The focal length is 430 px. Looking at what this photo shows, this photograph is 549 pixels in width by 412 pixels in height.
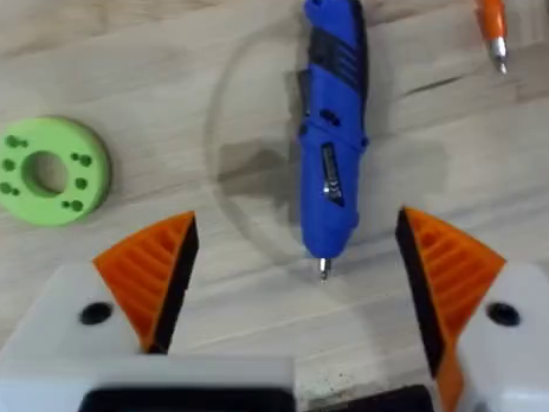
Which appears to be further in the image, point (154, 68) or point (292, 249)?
point (292, 249)

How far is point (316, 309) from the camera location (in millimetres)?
406

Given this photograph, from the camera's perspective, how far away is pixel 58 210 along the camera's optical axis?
362mm

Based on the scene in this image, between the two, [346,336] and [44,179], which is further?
[346,336]

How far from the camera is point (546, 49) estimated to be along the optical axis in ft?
1.17

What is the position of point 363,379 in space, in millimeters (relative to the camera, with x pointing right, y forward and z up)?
(88, 425, -170)

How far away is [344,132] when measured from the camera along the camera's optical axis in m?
0.33

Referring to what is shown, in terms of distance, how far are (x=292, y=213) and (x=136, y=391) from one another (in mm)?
291

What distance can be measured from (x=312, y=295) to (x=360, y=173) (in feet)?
0.40

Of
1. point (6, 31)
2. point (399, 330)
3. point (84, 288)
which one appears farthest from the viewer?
point (399, 330)

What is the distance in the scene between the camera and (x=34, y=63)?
356 mm

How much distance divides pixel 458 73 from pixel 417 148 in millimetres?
70

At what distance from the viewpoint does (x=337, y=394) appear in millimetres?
427

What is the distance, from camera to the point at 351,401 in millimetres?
425

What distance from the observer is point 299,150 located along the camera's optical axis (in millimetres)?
372

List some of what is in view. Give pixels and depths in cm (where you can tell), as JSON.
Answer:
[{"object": "smooth blue plastic screwdriver", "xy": [330, 134], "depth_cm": 32.7}, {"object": "green ring-shaped disc", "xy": [50, 171]}]

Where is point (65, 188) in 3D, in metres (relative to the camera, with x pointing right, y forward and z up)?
(-0.178, 0.374, 0.015)

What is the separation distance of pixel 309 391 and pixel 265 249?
0.15 meters
